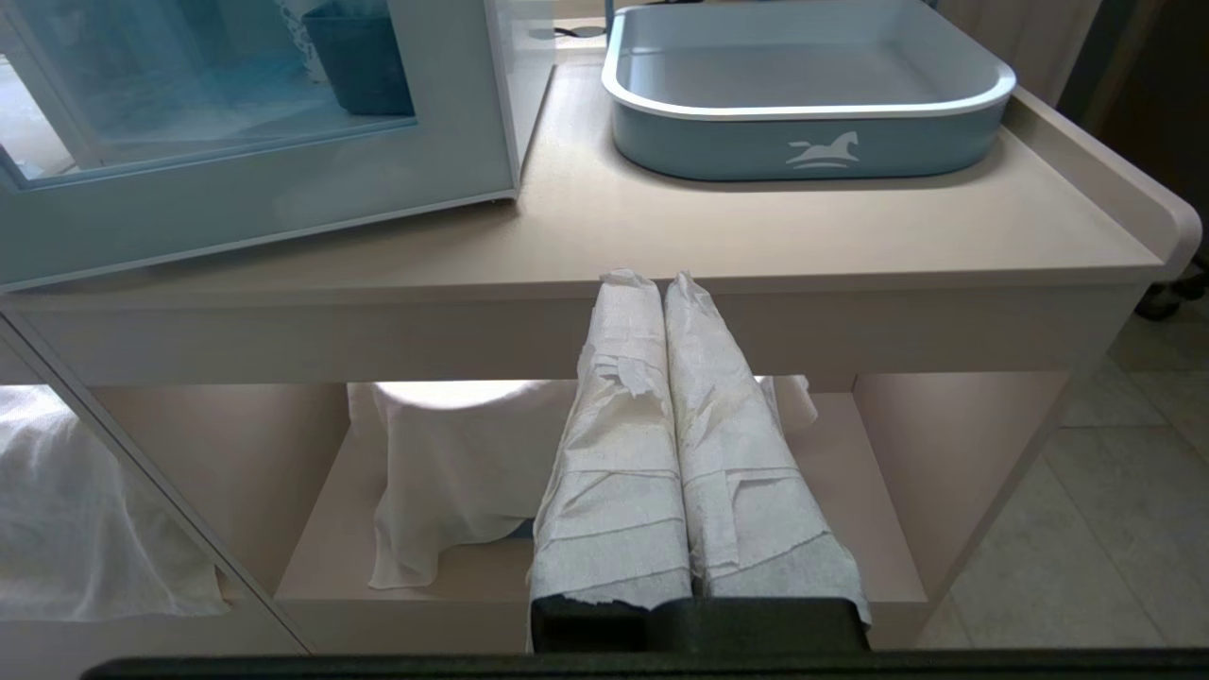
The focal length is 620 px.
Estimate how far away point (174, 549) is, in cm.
76.9
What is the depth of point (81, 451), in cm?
73.6
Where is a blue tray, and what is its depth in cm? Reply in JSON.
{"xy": [804, 141], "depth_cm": 47.9}
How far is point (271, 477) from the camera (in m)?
0.779
